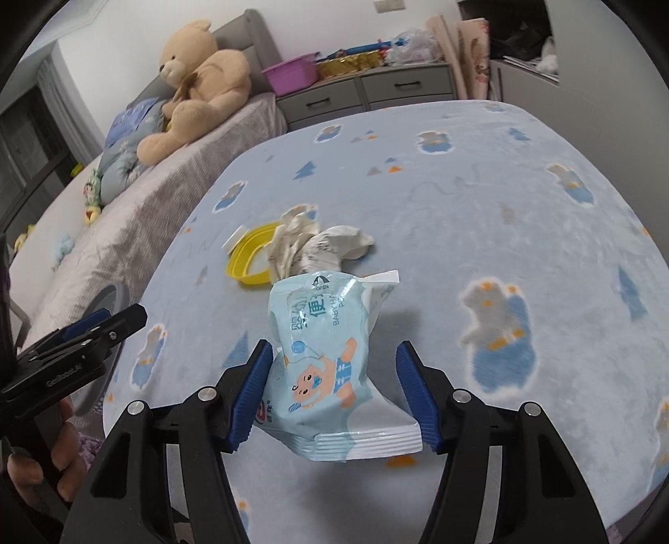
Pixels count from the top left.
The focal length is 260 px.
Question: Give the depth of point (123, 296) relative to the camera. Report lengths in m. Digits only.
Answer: 0.302

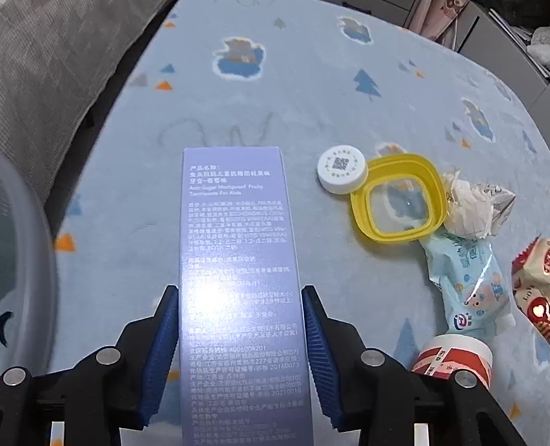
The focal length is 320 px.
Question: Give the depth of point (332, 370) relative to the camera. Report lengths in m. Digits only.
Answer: 0.078

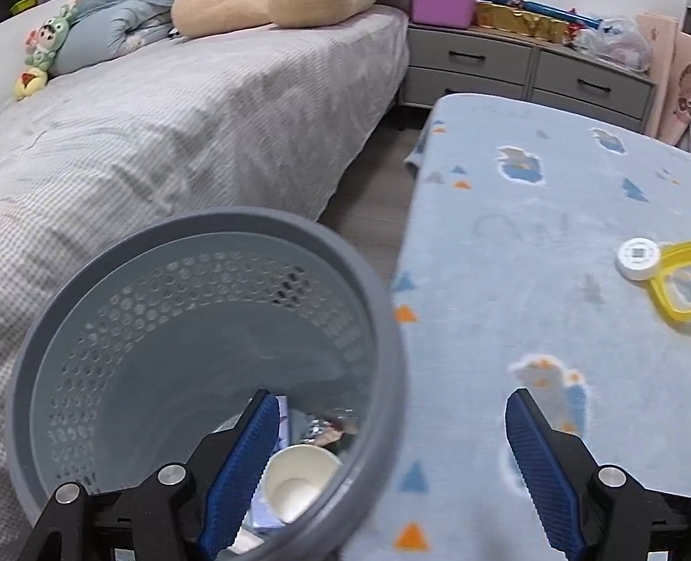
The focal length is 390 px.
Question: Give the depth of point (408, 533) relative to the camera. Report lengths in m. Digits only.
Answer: 0.148

